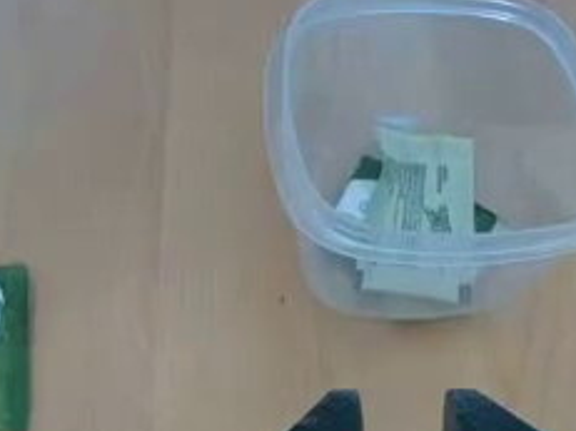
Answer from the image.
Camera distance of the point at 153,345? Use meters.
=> I'd estimate 0.224m.
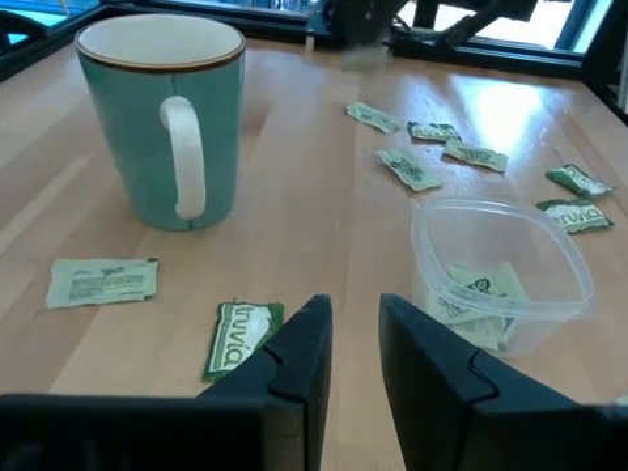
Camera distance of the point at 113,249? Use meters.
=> I'd estimate 0.274m.
